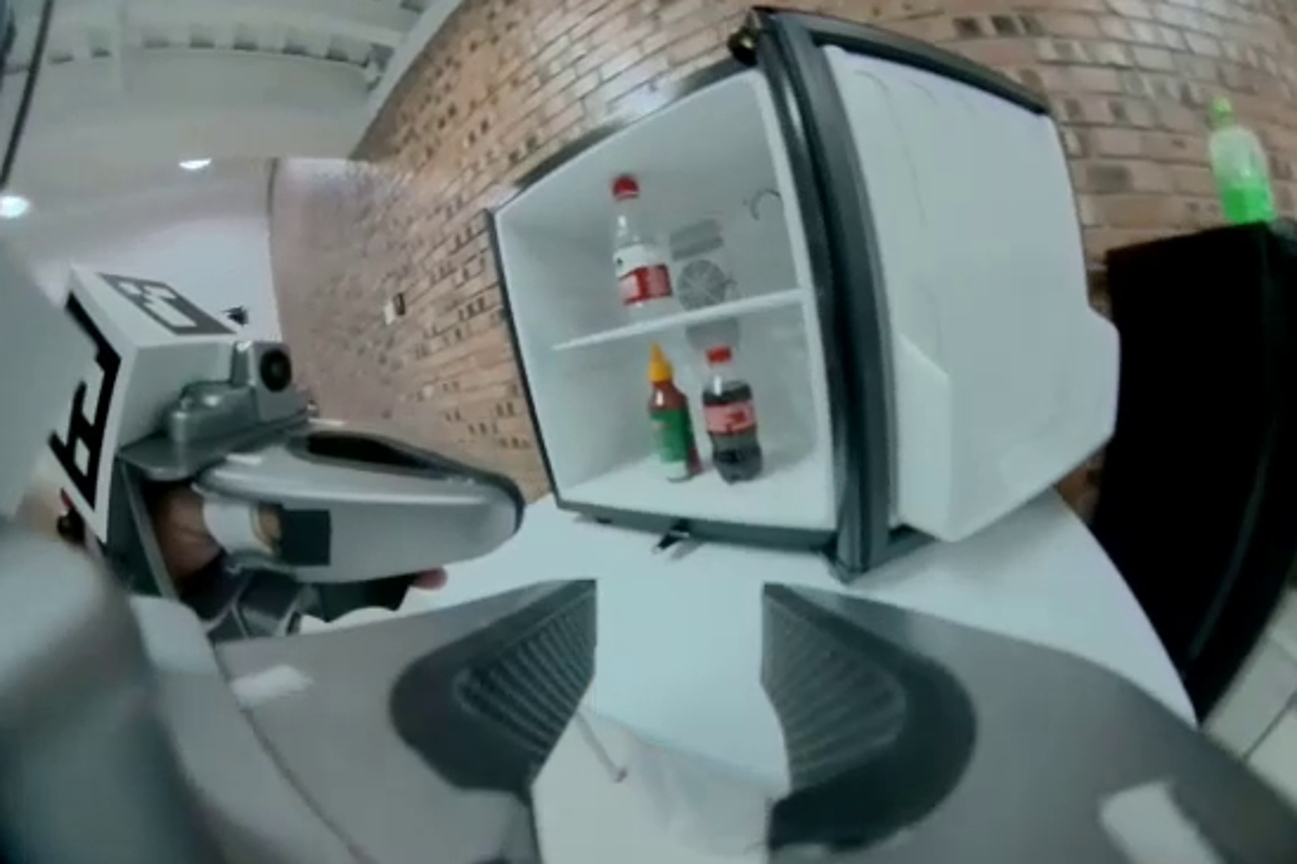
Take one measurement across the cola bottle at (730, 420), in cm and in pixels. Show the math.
True span ~ 15.7 cm
Edges: (717, 346), (741, 479)
Apparent span = sqrt((741 - 717)**2 + (479 - 346)**2) = 135 px
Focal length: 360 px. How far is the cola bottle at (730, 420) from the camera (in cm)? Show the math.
Depth = focal length * true span / apparent span = 360 * 15.7 / 135 = 41.9 cm
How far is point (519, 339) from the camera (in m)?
0.461
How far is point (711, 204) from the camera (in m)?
0.480
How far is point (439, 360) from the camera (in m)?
1.337
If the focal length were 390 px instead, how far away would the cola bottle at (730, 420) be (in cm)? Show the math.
Depth = focal length * true span / apparent span = 390 * 15.7 / 135 = 45.4 cm
